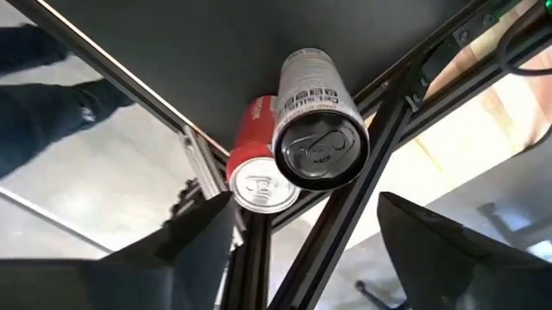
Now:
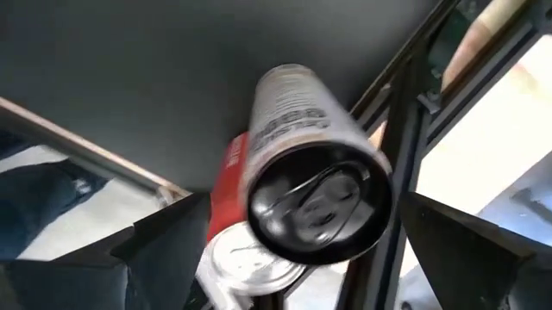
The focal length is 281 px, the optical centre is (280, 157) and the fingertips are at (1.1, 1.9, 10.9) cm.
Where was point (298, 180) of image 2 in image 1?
[312, 131]
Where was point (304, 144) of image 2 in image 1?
[322, 109]
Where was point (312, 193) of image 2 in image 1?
[319, 141]
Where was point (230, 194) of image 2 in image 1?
[255, 136]
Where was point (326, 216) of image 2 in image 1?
[324, 157]
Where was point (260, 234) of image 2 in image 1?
[278, 163]
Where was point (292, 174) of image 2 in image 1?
[309, 127]
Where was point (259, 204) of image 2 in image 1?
[285, 141]
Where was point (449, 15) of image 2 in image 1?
[446, 38]
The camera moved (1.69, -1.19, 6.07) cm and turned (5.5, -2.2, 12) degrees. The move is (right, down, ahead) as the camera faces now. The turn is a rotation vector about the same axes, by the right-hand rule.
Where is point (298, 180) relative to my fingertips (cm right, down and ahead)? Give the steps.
Same point in image 1: (312, 131)
Lens distortion: small
Corrected for the turn = (312, 131) rotated by (-5.5, 2.2, -12) degrees = (319, 151)
Shift in y = 151 - 180 = -29 px
Pixels from centre = 151 - 157 = -6 px
Depth = (focal length * move down - pixels from centre * move ahead) / shift = (281 * (-1.19) - (-6) * 6.07) / (-29) = (-334.39 - (-36.42)) / (-29) = -297.97 / (-29) = 10.3 cm
Right of the camera = (x - centre x) * depth / focal length = (298 - 280) * 10.3 / 281 = 0.7 cm
Down from the camera = (y - centre y) * depth / focal length = (180 - 157) * 10.3 / 281 = 0.8 cm
Offset = (right, down, depth) - fingertips = (0.7, 0.8, 10.3) - (1.1, 1.9, 10.9) = (-0.4, -1.1, -0.6) cm
Is that point where the fingertips would close? maybe
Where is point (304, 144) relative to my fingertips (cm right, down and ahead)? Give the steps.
Same point in image 1: (322, 109)
Lens distortion: small
Corrected for the turn = (322, 109) rotated by (-5.5, 2.2, -12) degrees = (324, 127)
Shift in x = 324 - 304 = 20 px
Pixels from centre = 324 - 280 = 44 px
Depth = (focal length * move right - pixels from centre * move ahead) / shift = (281 * 1.69 - 44 * 6.07) / 20 = (474.89 - 267.08) / 20 = 207.81 / 20 = 10.4 cm
Right of the camera = (x - centre x) * depth / focal length = (304 - 280) * 10.4 / 281 = 0.9 cm
Down from the camera = (y - centre y) * depth / focal length = (144 - 157) * 10.4 / 281 = -0.5 cm
Offset = (right, down, depth) - fingertips = (0.9, -0.5, 10.4) - (1.1, 1.9, 10.9) = (-0.2, -2.4, -0.5) cm
Is that point where the fingertips would close? no
